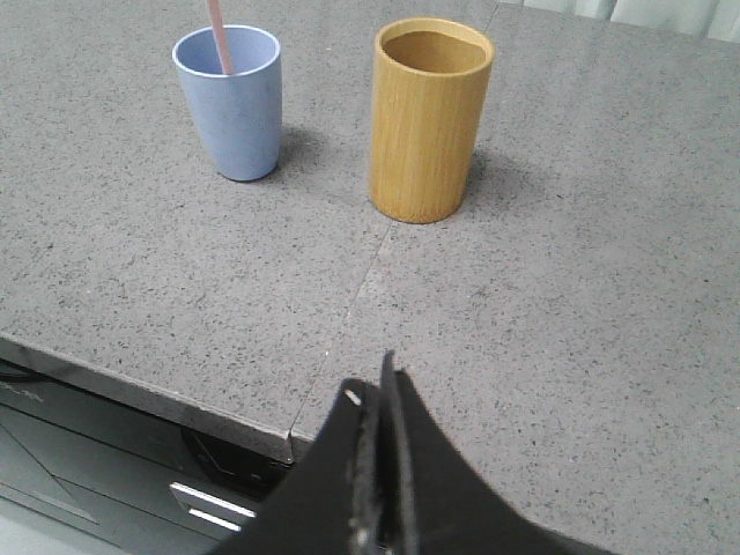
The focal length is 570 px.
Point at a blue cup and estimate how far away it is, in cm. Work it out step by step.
Pixel: (237, 106)
Edge pixels: (189, 104), (281, 102)
Apparent size = sqrt((281 - 189)^2 + (104 - 102)^2) = 92 px
True size: about 6.9 cm
Distance = focal length * true size / apparent size = 570 * 6.9 / 92 = 42.8 cm
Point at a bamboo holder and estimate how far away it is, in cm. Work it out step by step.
Pixel: (433, 63)
Edge pixels: (372, 117), (477, 122)
Apparent size = sqrt((477 - 372)^2 + (122 - 117)^2) = 105 px
True size: about 7.5 cm
Distance = focal length * true size / apparent size = 570 * 7.5 / 105 = 40.7 cm
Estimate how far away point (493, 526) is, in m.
0.065
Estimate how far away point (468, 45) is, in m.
0.408
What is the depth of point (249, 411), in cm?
34.6
